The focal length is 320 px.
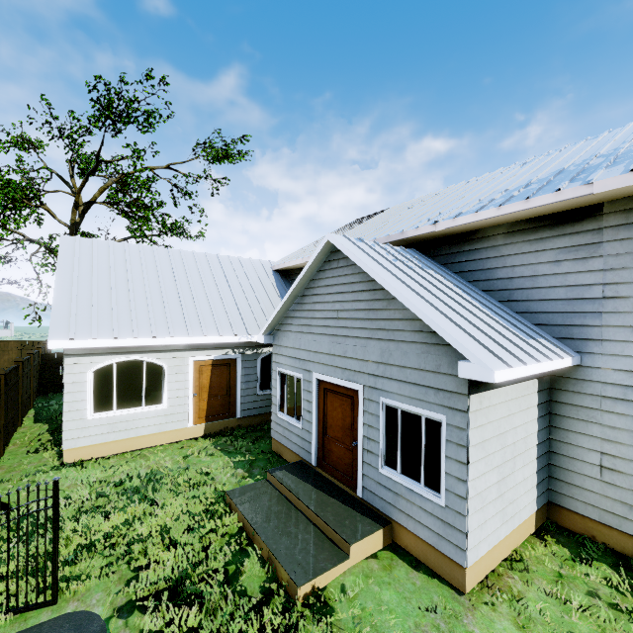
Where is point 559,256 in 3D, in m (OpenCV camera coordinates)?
(4.74, -1.17, 6.18)

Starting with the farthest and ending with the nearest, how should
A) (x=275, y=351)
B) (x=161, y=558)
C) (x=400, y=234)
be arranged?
(x=275, y=351), (x=400, y=234), (x=161, y=558)

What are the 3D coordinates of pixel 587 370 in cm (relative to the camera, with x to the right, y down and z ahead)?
(498, 99, 582)

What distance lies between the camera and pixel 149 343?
29.7ft

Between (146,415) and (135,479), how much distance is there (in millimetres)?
1982

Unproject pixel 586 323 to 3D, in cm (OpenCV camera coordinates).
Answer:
(497, 14, 584)

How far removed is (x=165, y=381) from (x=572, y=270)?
10.6 meters

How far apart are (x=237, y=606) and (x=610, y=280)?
7990 mm

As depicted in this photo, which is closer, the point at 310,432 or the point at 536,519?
the point at 536,519

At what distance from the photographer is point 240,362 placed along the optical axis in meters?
11.1

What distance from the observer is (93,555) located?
5359mm

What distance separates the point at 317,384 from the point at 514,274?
5008mm

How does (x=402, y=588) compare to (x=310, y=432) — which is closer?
(x=402, y=588)

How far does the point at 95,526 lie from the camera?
5.97 metres

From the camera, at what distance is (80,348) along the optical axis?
8523 mm

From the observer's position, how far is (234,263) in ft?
45.0

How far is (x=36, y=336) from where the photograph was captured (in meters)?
56.1

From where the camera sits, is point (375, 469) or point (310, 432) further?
point (310, 432)

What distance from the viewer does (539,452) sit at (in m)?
6.02

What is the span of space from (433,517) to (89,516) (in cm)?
648

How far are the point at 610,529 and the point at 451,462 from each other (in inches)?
141

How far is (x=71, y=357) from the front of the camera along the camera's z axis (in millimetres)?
8422

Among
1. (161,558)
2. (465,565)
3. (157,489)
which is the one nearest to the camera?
(465,565)
